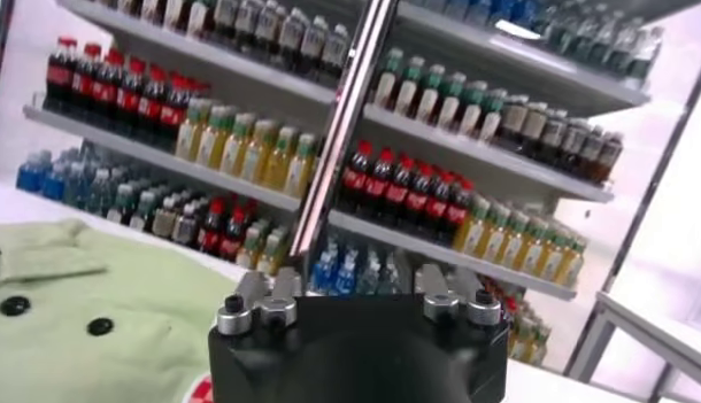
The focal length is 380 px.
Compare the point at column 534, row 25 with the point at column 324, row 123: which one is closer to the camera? point at column 534, row 25
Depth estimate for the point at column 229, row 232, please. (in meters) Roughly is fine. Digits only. 1.2
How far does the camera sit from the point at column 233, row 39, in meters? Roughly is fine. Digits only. 1.2
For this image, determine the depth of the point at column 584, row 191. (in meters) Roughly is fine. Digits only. 1.2
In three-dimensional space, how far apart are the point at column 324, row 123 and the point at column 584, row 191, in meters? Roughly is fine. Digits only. 1.0
